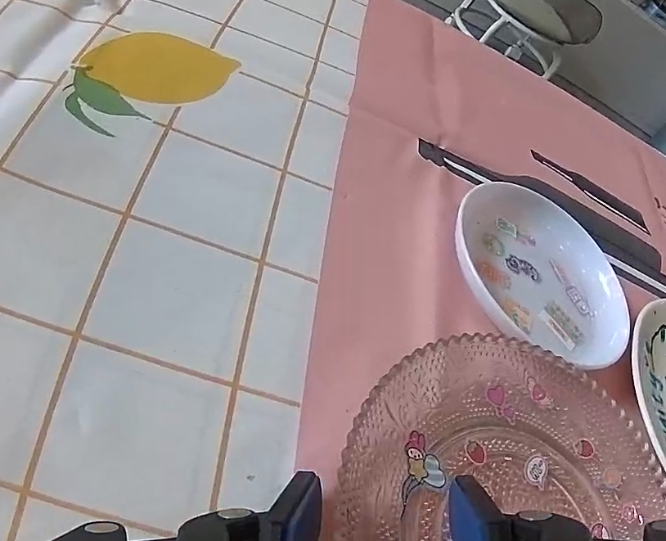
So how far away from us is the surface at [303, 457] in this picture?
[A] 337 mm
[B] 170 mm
[B]
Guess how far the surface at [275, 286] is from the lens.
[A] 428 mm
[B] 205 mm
[B]
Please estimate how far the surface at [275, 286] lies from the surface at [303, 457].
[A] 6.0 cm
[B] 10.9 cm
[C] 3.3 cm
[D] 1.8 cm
[A]
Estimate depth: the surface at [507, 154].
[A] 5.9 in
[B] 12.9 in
[B]
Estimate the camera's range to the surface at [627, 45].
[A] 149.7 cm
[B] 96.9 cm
[A]
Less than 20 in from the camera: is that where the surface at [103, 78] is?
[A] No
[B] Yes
[B]
